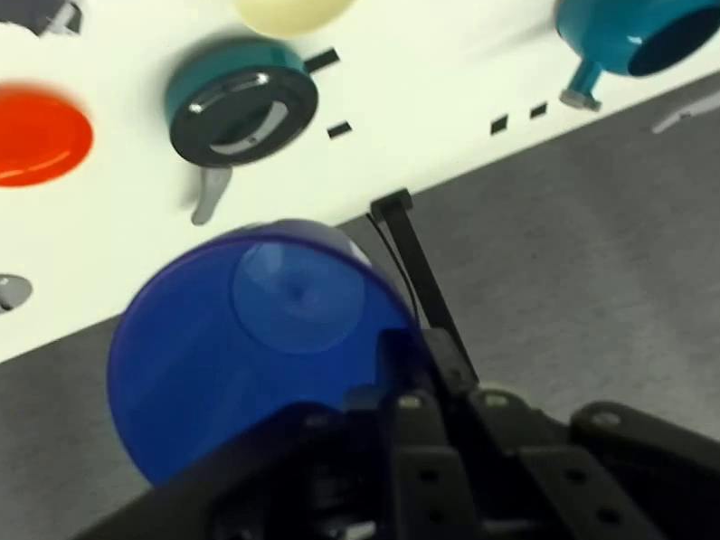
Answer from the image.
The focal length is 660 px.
Less than 600mm from the camera: is that where the spot at pixel (x=694, y=296) is? Answer yes or no.

no

How far is the spot at pixel (x=382, y=410) from where the picture was taken in mm?

127mm

Is the spot at pixel (x=688, y=146) less than 520mm from the camera? Answer yes or no.

no

Work out whether the spot at pixel (x=333, y=42) or the spot at pixel (x=494, y=192) is the more distant one.

the spot at pixel (x=494, y=192)

Q: distance between the spot at pixel (x=494, y=192) and the spot at pixel (x=333, y=42) in mm?

704mm

